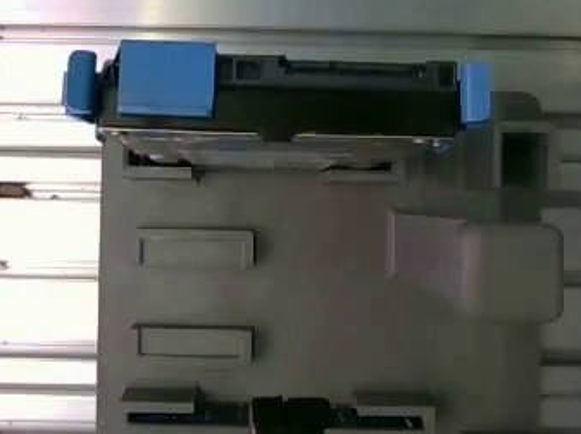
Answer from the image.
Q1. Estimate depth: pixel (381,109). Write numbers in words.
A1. one hundred ninety-one millimetres

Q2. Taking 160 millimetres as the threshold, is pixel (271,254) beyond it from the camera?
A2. yep

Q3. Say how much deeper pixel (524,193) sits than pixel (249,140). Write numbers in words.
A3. one hundred forty-nine millimetres

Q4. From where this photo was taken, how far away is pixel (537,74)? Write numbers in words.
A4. three hundred fifty-one millimetres

